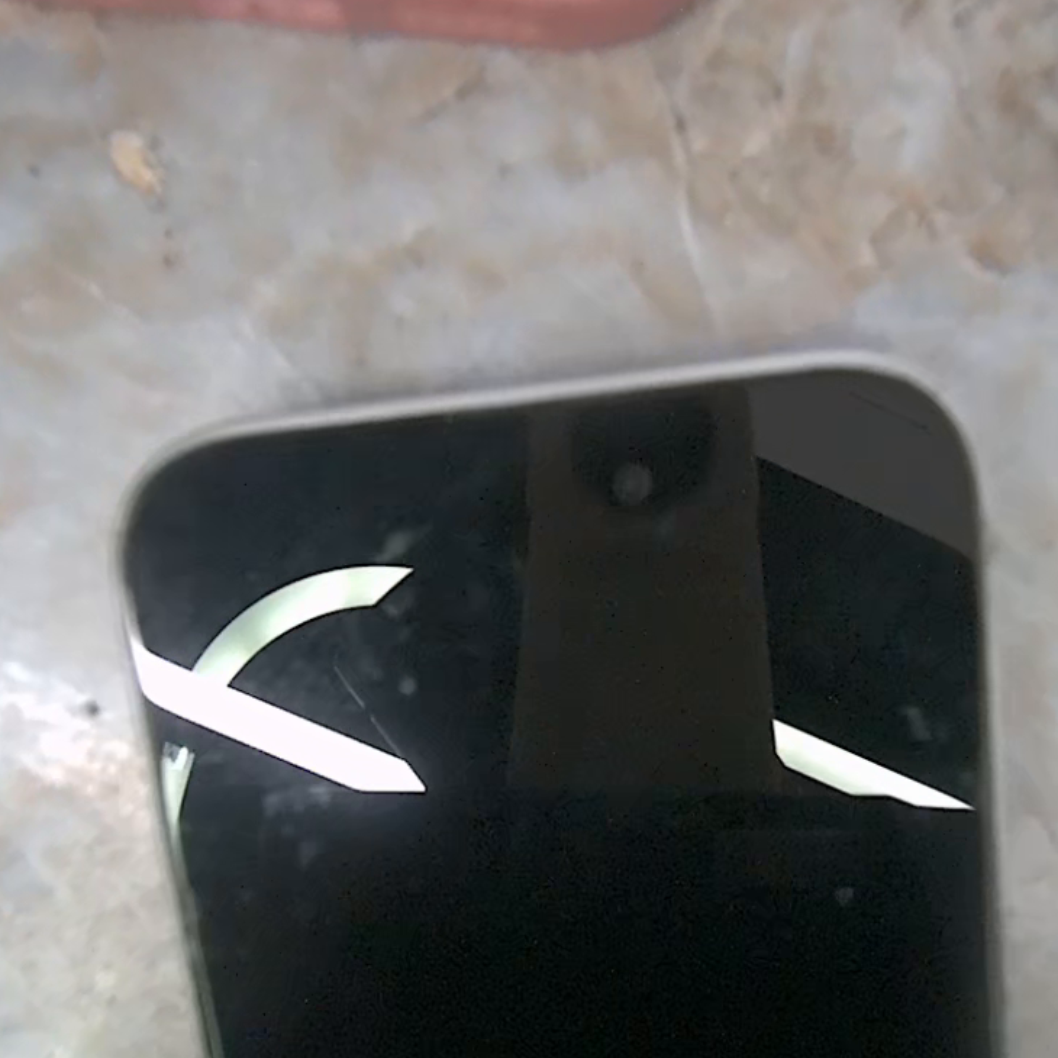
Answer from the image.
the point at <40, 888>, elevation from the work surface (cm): 0.0
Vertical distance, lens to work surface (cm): 8.8
